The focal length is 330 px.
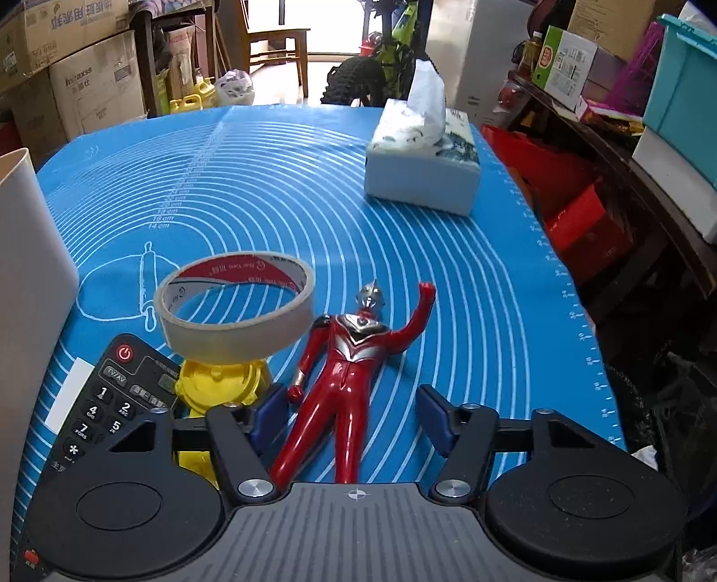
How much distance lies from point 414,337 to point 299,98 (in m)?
1.93

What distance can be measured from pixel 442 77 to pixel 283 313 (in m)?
1.54

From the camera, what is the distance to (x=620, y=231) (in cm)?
52.1

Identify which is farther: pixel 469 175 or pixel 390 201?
pixel 390 201

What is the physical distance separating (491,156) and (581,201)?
1.415 feet

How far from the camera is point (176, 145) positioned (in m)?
0.32

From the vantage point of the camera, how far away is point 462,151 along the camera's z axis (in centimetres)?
22.8

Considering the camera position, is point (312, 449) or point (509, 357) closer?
point (312, 449)

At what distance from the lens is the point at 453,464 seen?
0.220ft

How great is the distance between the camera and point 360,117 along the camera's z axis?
0.37 m

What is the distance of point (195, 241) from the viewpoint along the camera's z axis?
0.22 meters

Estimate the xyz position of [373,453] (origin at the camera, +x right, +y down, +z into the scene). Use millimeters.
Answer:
(7, 66, 151)

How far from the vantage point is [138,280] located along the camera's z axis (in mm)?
200

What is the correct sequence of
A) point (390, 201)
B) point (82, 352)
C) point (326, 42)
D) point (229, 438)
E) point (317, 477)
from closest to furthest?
point (229, 438)
point (317, 477)
point (82, 352)
point (390, 201)
point (326, 42)

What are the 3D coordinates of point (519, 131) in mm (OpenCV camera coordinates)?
(537, -610, 894)

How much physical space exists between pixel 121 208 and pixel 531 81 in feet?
3.60

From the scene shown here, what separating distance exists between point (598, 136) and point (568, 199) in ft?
0.83

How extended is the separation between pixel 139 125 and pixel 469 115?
1.21 m

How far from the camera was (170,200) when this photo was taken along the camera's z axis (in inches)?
9.93

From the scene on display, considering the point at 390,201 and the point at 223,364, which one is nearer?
the point at 223,364

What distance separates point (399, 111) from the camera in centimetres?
26.7

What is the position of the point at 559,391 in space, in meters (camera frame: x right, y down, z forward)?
(0.124, 0.047, 0.176)

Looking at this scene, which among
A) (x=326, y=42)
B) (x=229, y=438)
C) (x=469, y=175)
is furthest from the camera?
(x=326, y=42)
